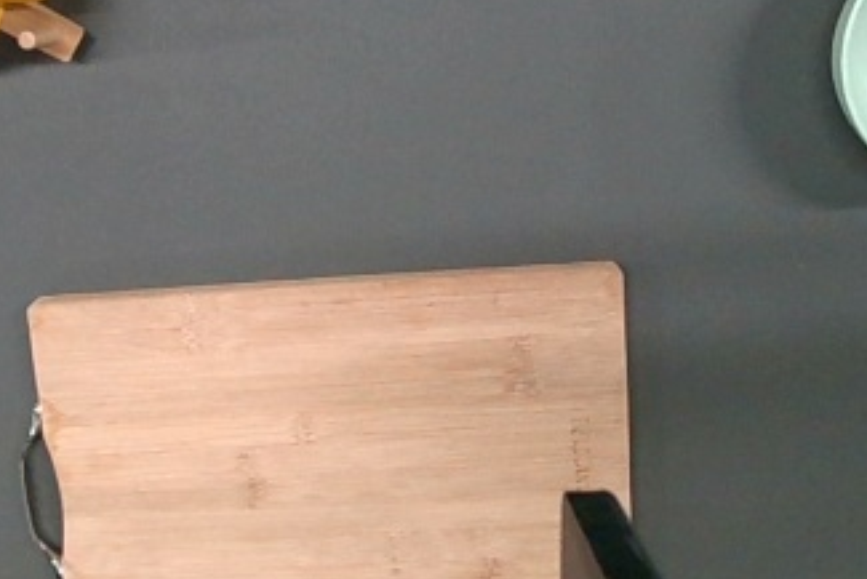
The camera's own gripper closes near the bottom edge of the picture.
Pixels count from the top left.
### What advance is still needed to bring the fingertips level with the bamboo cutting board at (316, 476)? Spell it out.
sixteen inches

